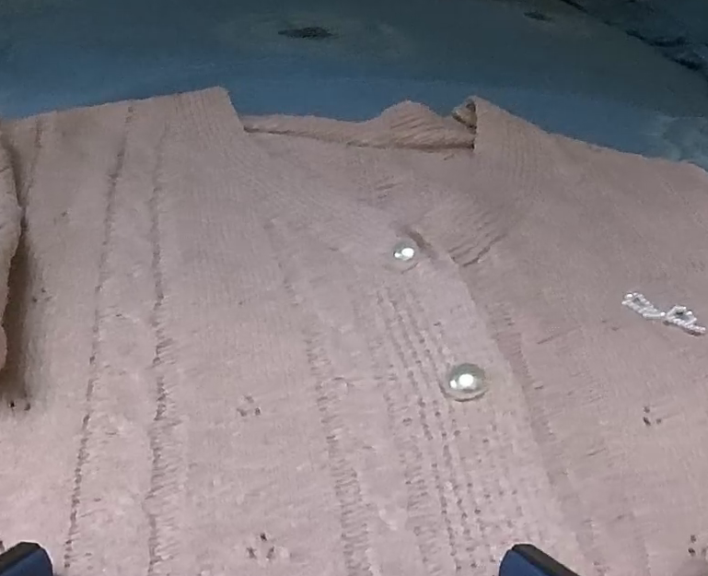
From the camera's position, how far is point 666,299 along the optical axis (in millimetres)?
257

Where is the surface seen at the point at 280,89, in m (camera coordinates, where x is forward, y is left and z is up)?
(0.433, 0.045, 0.129)

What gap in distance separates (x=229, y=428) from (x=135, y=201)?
13.6cm

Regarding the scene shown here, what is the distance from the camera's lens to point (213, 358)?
0.204m

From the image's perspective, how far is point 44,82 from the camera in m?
0.421

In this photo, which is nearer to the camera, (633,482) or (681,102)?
(633,482)

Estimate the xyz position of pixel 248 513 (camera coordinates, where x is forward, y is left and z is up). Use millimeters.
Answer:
(157, 25, -54)

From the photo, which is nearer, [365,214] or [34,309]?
[34,309]

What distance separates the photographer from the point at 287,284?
24.0cm

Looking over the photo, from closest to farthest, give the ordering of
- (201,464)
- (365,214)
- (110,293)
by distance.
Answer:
(201,464) < (110,293) < (365,214)

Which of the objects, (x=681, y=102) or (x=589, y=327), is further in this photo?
(x=681, y=102)

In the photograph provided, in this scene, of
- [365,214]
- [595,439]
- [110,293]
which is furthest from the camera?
[365,214]

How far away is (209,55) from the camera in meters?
0.493

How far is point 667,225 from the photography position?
30.9 centimetres

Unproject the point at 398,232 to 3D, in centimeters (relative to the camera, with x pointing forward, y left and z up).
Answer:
(26.4, -1.7, 2.1)

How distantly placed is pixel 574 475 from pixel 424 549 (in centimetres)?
5.3

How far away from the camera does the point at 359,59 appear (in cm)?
52.4

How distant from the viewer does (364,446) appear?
18.1 centimetres

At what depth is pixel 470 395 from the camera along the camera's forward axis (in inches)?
7.73

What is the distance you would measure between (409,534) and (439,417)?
0.041 m

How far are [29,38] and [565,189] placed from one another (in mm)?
449

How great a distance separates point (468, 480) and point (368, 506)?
29 millimetres

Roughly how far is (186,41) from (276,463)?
1.454 feet
